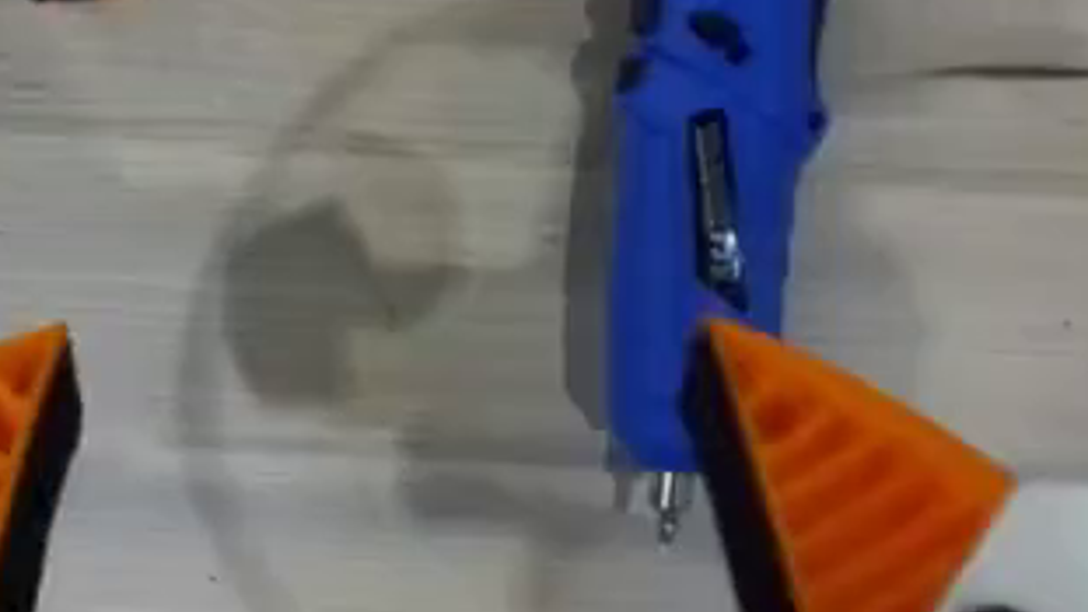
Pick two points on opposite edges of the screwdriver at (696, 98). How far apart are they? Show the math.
Real span ≈ 5.2 cm
Endpoints: (614, 93), (820, 106)
Span in the image = sqrt((820 - 614)^2 + (106 - 93)^2) = 206 px
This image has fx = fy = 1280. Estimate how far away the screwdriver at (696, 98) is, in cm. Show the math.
Distance from the camera = focal length * real span / span in the image = 1280 * 5.2 / 206 = 32.3 cm
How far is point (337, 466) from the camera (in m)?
0.381
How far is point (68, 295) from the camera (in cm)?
37.7
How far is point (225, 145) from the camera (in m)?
0.368
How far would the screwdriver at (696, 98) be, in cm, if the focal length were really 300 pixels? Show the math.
Distance from the camera = focal length * real span / span in the image = 300 * 5.2 / 206 = 7.6 cm
